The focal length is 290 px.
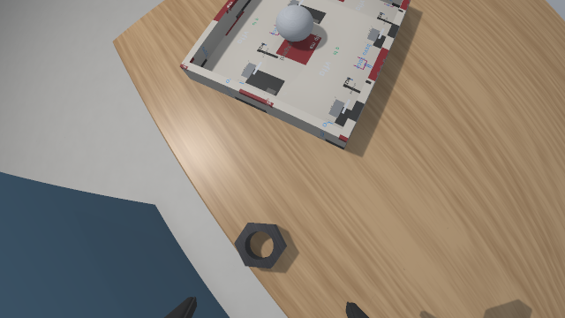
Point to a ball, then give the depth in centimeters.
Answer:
[294, 23], 26.8 centimeters

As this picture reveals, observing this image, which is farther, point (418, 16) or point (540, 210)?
point (418, 16)

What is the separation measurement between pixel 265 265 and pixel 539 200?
30.3cm

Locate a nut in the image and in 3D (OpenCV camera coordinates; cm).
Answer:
[248,252], at (-3.0, 8.2, 24.8)

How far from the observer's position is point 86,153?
1.009 m

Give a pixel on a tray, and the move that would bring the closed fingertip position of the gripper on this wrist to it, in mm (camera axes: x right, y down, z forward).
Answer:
[300,66], offset (24, -163, 174)

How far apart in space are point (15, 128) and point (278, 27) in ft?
5.470

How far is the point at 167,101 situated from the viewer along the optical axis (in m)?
0.308

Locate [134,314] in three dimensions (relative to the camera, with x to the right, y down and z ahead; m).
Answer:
(-0.291, 0.305, 0.470)

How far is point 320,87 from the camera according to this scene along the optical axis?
287mm

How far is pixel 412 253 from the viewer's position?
244 mm

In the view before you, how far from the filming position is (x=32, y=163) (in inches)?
41.11

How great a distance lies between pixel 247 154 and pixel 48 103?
1412mm

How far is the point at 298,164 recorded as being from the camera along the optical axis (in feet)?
0.903

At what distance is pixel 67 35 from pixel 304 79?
1614 mm

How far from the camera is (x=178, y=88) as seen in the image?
1.016 feet

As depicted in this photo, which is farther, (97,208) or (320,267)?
(97,208)

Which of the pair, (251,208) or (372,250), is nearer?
(372,250)

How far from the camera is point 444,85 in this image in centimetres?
27.6

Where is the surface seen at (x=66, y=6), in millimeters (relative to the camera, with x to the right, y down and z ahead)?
(-1315, -928, 1276)
